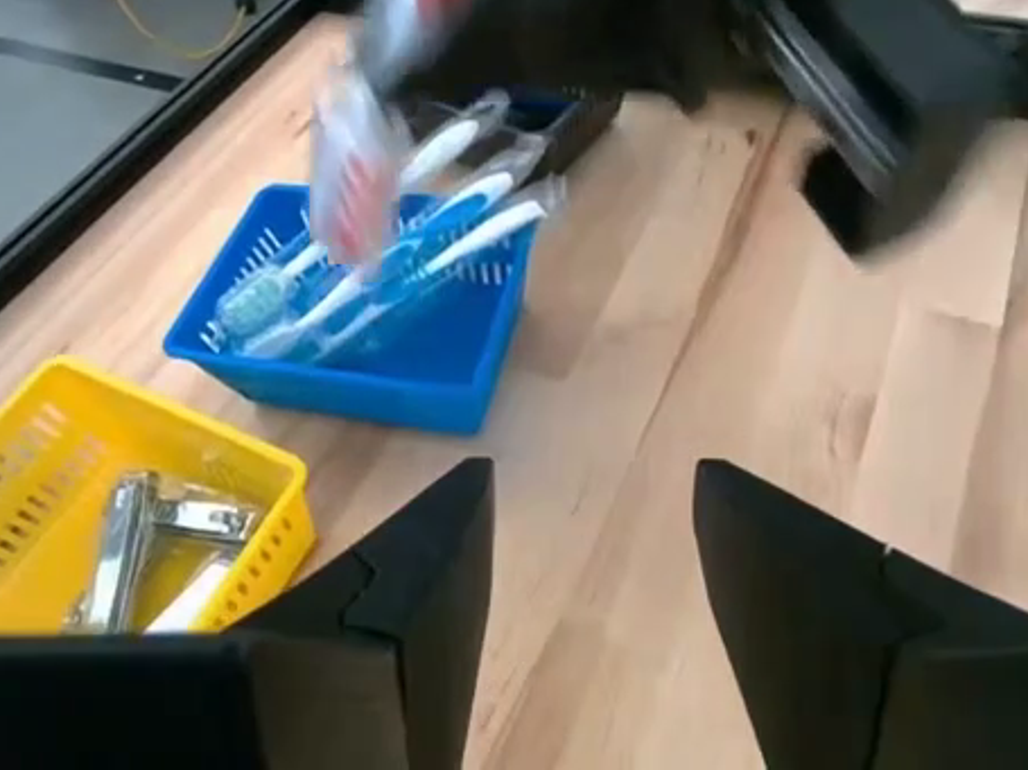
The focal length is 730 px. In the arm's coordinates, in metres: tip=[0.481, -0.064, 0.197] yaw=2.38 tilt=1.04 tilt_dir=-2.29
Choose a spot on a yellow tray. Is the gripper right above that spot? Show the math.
Yellow tray: at (3, 495)
Where the gripper would land: below the picture
Offset right in the picture ~ -0.261 m
Offset up in the picture ~ 0.109 m
Picture right, in the arm's axes = (cos(yaw), sin(yaw)) = (cos(2.38), sin(2.38)) = (-0.724, 0.690)
Picture up, in the arm's axes = (-sin(yaw), cos(yaw)) = (-0.690, -0.724)
Move = offset right * picture right + offset up * picture up = -0.261 * (-0.724, 0.690) + 0.109 * (-0.690, -0.724) = (0.114, -0.259) m
Goal = tip + move = (0.481, -0.064) + (0.114, -0.259) = (0.595, -0.323) m
Length of the move = sqrt(0.114**2 + (-0.259)**2) = 0.283 m
Lined up (within 0.02 m)? 0.283 >= 0.02, so no
